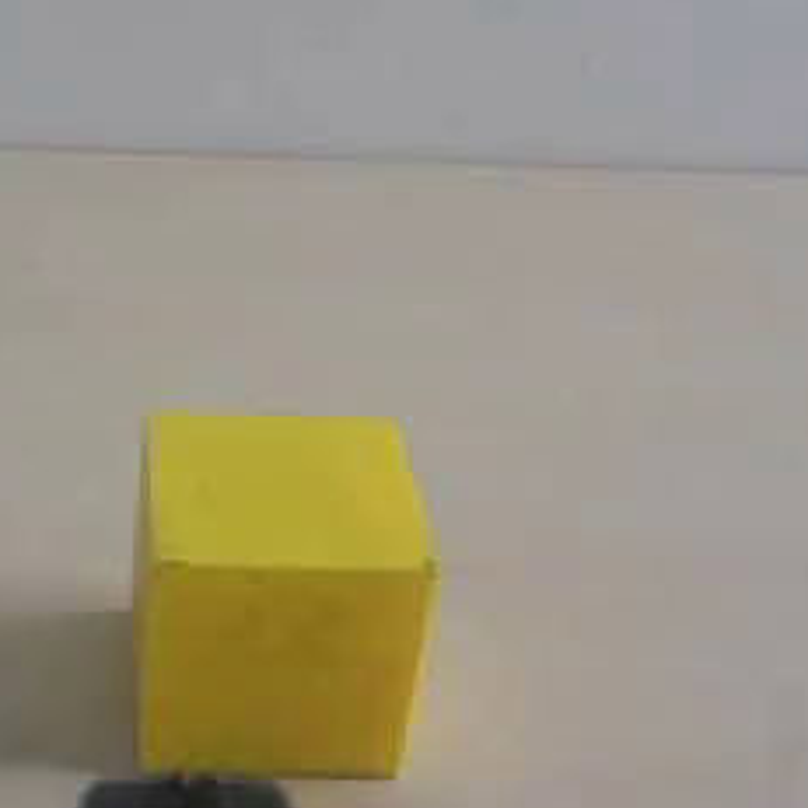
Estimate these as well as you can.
**Question:** Do you know how wide the yellow cube at (278, 592) is? Use m.
**Answer:** 0.064 m

**Question:** Depth estimate for the yellow cube at (278, 592), please. Use m.
**Answer:** 0.356 m

